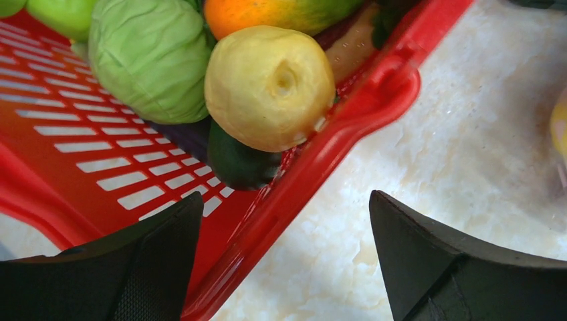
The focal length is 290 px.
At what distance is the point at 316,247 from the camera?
0.36 metres

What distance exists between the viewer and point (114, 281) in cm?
7.0

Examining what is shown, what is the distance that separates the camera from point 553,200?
1.088 feet

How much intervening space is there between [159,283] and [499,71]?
0.40 meters

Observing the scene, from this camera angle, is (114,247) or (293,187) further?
(293,187)

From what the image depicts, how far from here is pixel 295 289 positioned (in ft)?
1.19

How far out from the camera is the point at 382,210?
0.424 feet

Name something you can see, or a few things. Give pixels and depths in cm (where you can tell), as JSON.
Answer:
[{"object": "green cabbage", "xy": [151, 56]}, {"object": "pale yellow fruit", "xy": [267, 87], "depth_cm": 13.2}, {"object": "red basket", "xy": [348, 127]}]

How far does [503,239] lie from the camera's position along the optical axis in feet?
1.11

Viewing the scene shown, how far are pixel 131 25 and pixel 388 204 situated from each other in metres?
0.18

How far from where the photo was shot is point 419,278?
0.09 meters

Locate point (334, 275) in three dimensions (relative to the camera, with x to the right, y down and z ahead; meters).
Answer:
(0.058, 0.143, 0.357)

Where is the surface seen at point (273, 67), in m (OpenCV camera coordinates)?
(-0.007, -0.042, 0.131)

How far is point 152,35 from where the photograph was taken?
172 mm

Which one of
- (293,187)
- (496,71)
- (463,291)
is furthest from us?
(496,71)

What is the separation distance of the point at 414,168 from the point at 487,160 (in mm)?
84

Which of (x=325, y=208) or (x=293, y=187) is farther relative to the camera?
(x=325, y=208)

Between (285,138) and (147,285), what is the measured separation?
83 millimetres
